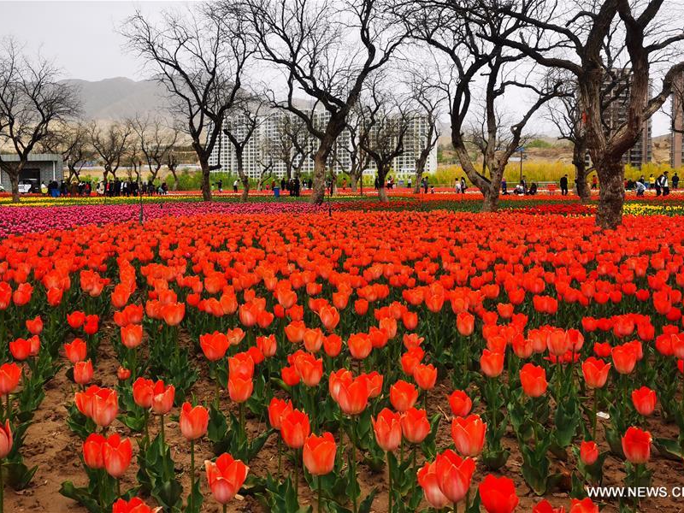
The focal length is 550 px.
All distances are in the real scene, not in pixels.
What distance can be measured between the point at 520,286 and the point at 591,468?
2341 mm

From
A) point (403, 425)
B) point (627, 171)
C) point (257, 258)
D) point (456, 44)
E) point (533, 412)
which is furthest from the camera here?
point (627, 171)

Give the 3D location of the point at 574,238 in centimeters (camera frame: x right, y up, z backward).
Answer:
(334, 26, -795)

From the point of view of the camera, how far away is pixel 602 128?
37.3ft

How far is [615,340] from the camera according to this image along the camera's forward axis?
3.77 metres

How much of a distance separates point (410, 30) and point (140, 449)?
14.6 meters

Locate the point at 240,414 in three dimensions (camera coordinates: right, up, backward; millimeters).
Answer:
(-433, -674, -2347)

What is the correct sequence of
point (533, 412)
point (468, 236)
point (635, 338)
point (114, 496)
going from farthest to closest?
point (468, 236), point (635, 338), point (533, 412), point (114, 496)

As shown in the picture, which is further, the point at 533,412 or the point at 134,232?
the point at 134,232

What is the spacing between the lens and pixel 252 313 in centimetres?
326

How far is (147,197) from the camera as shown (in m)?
38.4

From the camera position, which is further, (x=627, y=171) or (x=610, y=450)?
(x=627, y=171)

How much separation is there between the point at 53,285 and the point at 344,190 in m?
60.4

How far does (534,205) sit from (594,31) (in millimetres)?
10817

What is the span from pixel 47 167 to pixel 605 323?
204 feet

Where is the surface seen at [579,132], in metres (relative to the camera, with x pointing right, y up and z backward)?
(11.70, 6.13, -27.33)

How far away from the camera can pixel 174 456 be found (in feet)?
8.73

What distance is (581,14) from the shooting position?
14.5 metres

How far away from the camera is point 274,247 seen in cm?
665

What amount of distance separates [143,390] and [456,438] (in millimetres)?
1189

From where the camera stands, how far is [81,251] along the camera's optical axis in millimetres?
6746

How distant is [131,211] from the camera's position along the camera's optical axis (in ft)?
55.9

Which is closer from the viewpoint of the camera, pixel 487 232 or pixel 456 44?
pixel 487 232
